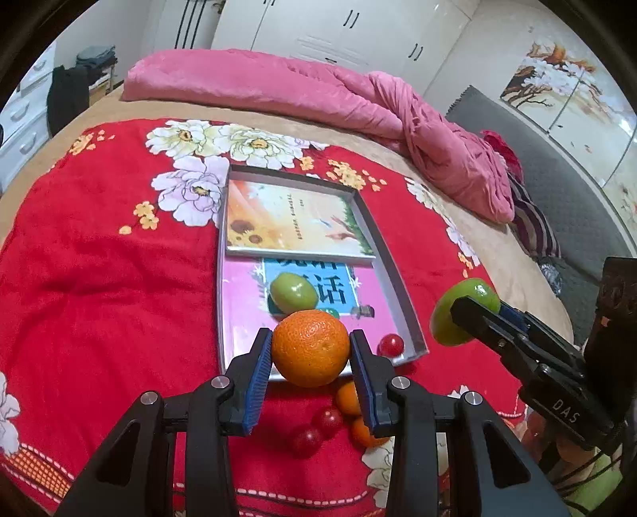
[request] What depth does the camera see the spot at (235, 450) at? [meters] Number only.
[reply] 0.160
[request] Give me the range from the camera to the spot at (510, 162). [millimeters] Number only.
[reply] 1112
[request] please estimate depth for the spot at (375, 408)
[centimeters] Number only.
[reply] 6.9
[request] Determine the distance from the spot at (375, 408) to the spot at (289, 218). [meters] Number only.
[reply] 0.296
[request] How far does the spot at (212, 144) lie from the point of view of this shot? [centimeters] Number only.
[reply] 37.4
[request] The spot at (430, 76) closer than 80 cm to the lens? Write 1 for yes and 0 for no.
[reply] 0
